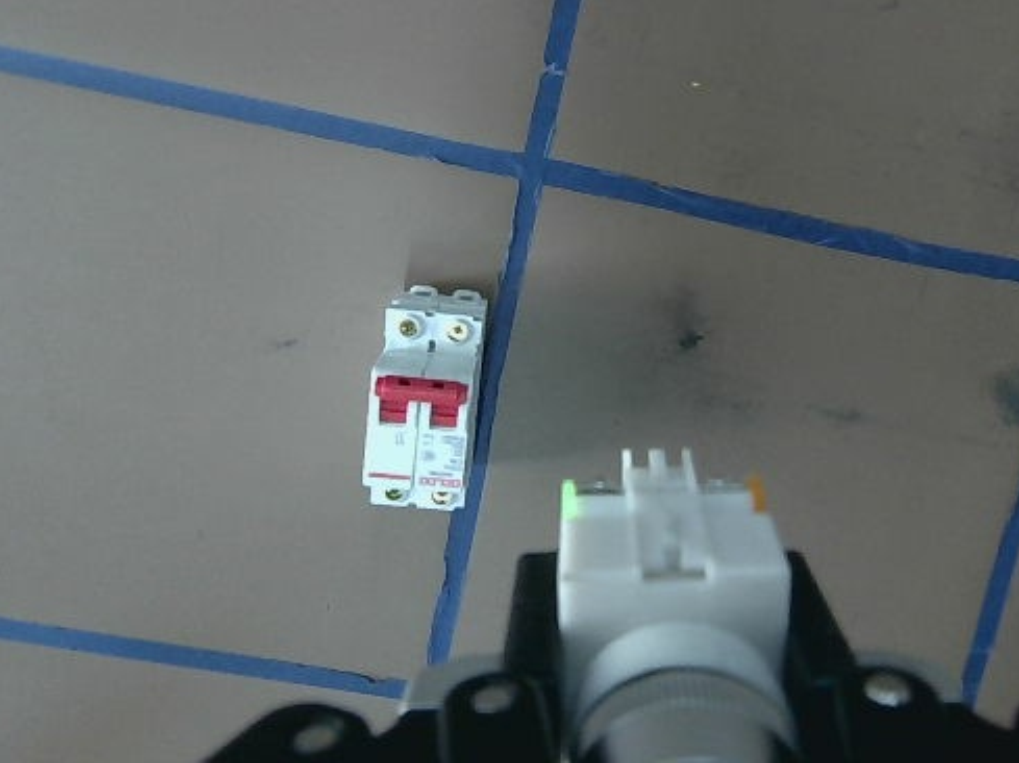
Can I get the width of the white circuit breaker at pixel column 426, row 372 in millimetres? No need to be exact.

36

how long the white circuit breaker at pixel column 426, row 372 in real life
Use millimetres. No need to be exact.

84

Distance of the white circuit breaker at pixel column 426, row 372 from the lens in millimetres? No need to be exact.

338

